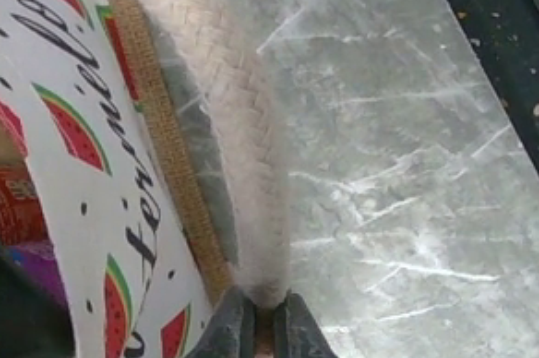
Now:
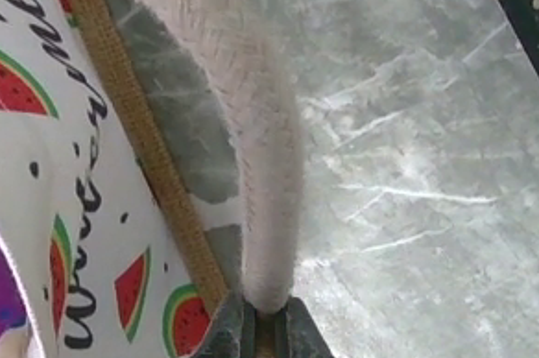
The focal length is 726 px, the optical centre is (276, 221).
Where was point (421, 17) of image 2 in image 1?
[437, 118]
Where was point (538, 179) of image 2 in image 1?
[536, 261]
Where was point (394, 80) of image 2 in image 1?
[412, 170]
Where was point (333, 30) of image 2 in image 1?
[361, 125]
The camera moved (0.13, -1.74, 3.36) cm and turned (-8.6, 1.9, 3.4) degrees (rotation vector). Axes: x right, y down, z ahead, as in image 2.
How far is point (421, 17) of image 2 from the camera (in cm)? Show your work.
Same point in image 1: (437, 118)
Lens distortion: small
With the camera's turn undone = (437, 118) rotated by (8.6, -1.9, -3.4) degrees = (407, -4)
Parallax in y = -4 - 17 = -21 px
Pixels from centre = -4 - 221 = -225 px
Depth = (focal length * move down - pixels from centre * move ahead) / parallax = (726 * (-1.74) - (-225) * 3.36) / (-21) = (-1263.24 - (-756)) / (-21) = -507.24 / (-21) = 24.2 cm
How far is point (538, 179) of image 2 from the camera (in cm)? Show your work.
Same point in image 1: (536, 261)
Lens distortion: small
With the camera's turn undone = (536, 261) rotated by (8.6, -1.9, -3.4) degrees = (509, 137)
Parallax in y = 137 - 179 = -42 px
Pixels from centre = 137 - 221 = -84 px
Depth = (focal length * move down - pixels from centre * move ahead) / parallax = (726 * (-1.74) - (-84) * 3.36) / (-42) = (-1263.24 - (-282.24)) / (-42) = -981 / (-42) = 23.4 cm
